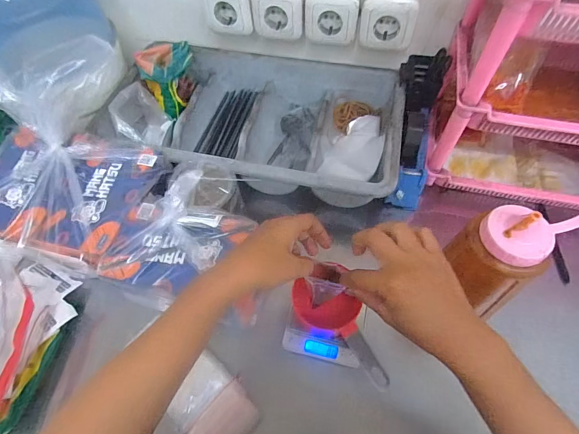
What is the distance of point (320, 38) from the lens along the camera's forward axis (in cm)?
56.7

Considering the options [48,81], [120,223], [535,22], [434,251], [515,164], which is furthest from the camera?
[515,164]

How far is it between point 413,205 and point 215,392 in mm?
397

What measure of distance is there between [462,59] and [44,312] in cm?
67.0

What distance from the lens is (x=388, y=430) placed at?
0.45m

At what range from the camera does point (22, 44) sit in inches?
19.17

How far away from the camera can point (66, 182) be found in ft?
1.53

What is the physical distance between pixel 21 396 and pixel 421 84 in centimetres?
75.9

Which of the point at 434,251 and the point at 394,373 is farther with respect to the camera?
the point at 394,373

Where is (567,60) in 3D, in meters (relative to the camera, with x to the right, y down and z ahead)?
(0.404, -0.229, 0.514)

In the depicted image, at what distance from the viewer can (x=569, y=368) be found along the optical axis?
18.64 inches

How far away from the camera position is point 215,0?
1.806ft

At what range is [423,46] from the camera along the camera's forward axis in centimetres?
58.6

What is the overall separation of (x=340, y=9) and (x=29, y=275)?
0.60m

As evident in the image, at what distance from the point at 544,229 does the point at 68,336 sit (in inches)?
23.27

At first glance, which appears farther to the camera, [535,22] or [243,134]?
[243,134]

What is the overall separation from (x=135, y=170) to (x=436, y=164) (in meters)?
0.45

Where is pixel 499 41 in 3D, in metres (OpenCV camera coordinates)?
(0.223, -0.188, 0.375)

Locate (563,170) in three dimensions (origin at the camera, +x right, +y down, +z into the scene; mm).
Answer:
(464, -79, 601)

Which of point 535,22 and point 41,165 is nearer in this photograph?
point 535,22

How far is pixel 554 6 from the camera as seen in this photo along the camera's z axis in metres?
0.33

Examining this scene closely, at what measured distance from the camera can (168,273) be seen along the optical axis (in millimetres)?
418

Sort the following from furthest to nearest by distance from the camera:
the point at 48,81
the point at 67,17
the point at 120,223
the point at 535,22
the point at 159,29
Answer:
the point at 159,29 → the point at 67,17 → the point at 120,223 → the point at 48,81 → the point at 535,22
